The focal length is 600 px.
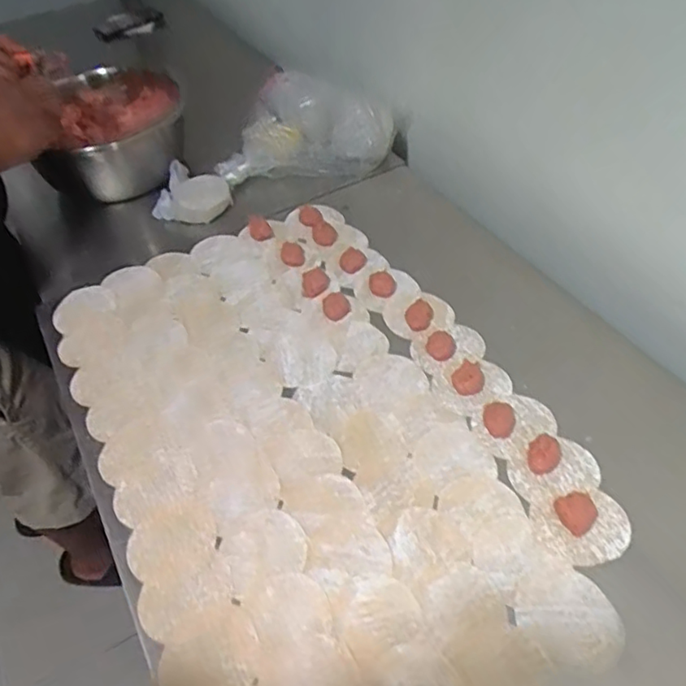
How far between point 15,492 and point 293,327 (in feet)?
2.142

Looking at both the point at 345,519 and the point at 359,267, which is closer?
the point at 345,519

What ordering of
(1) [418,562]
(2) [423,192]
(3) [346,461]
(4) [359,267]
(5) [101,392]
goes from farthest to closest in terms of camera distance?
(2) [423,192], (4) [359,267], (5) [101,392], (3) [346,461], (1) [418,562]

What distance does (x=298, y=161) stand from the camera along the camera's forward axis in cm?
96.6

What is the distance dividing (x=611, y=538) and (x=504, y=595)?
11.7cm

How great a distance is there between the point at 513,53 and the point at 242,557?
84.0 cm

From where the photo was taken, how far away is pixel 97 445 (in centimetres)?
66.5

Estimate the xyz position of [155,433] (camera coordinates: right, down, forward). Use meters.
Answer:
(-0.208, 0.101, 0.667)

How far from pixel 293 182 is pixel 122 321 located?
1.201 ft

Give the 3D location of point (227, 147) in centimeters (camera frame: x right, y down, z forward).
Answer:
(-19.9, -33.6, 103.2)

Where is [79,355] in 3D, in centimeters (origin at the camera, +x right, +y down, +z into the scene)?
(-33.1, 1.6, 75.3)

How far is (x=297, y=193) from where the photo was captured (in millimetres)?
979

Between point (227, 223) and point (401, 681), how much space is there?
71.0cm

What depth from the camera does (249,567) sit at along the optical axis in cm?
55.9

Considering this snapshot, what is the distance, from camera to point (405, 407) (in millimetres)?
670

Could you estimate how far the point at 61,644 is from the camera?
135.7 centimetres

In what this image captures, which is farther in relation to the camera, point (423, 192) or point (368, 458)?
point (423, 192)

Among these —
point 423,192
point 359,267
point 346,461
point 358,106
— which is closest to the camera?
point 346,461

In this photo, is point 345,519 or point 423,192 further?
point 423,192

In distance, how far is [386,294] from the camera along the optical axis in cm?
78.3

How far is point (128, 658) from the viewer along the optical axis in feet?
4.286

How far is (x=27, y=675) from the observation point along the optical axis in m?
1.365

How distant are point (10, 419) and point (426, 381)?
65.6 centimetres
